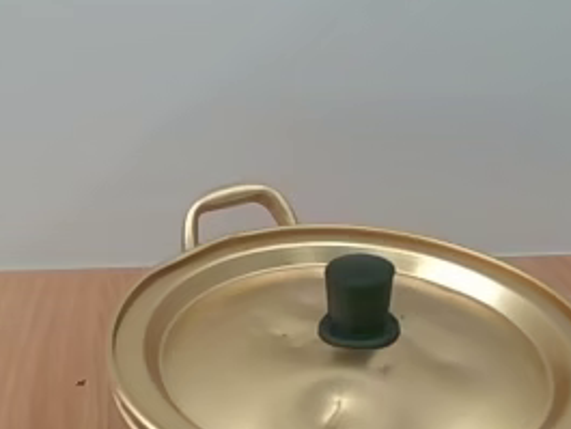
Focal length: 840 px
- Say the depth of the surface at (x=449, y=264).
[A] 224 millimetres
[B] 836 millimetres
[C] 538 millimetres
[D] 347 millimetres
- D
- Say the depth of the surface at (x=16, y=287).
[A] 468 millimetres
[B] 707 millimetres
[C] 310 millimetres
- A
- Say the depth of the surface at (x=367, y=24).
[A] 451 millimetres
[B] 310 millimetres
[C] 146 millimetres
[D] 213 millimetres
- A
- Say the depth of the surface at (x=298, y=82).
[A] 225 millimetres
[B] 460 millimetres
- B
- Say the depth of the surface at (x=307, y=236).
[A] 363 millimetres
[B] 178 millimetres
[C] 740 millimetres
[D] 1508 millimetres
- A
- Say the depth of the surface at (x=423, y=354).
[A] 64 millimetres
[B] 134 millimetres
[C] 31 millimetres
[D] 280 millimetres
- D
